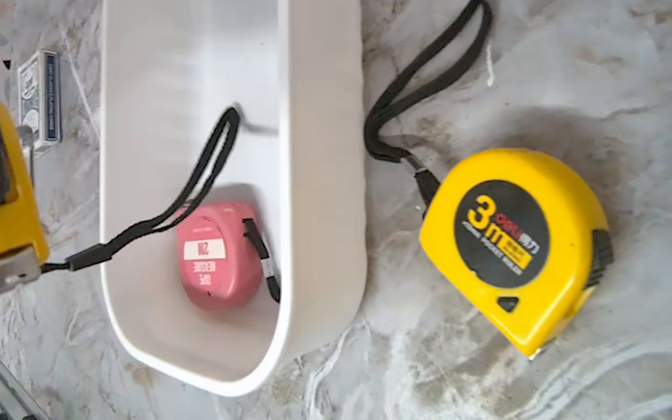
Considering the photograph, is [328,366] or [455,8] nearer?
[455,8]

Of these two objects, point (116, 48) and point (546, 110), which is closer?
point (546, 110)

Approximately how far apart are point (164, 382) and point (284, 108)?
25.6 centimetres

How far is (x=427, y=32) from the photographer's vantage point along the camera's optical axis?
0.811 feet

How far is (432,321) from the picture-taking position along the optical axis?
0.828 feet

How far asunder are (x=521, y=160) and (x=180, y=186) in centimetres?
22.7

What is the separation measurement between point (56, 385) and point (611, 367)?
1.611 feet

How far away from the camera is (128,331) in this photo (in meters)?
0.304

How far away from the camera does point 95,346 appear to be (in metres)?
0.470

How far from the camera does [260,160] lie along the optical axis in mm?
319

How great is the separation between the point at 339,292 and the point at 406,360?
42 millimetres

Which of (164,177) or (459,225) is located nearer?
(459,225)

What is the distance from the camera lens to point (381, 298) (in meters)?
0.270

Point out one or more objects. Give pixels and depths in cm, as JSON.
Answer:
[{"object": "loose yellow tapes", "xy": [512, 242], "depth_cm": 19.9}]

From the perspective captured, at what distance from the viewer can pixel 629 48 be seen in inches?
7.77

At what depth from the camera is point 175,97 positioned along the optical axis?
0.349 m

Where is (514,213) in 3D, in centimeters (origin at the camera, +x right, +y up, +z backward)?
(5.8, 0.0, -19.7)

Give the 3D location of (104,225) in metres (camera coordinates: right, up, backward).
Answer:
(-0.136, -0.008, -0.317)
